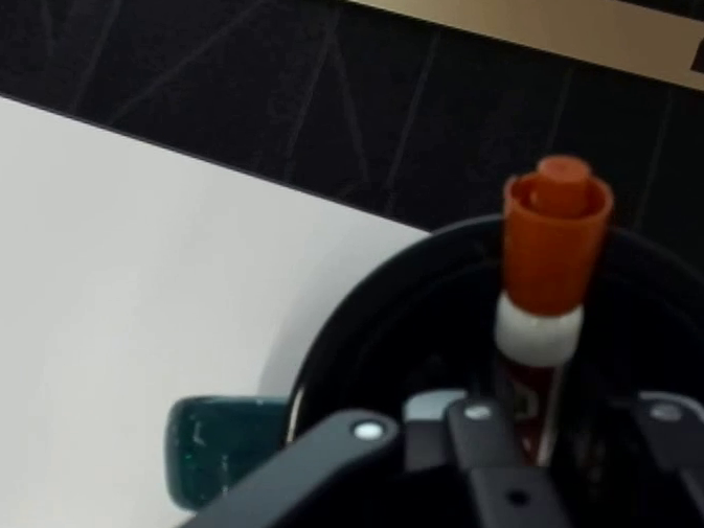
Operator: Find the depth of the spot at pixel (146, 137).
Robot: About 105.8 centimeters.
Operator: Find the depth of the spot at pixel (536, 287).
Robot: About 13.8 centimeters.
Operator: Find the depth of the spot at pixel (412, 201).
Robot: About 103.1 centimeters.
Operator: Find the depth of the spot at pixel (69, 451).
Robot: About 23.8 centimeters.
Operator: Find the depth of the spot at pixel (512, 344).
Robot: About 14.5 centimeters.
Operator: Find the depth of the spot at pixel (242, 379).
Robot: About 24.1 centimeters.
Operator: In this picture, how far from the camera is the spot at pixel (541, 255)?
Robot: About 13.3 centimeters from the camera.
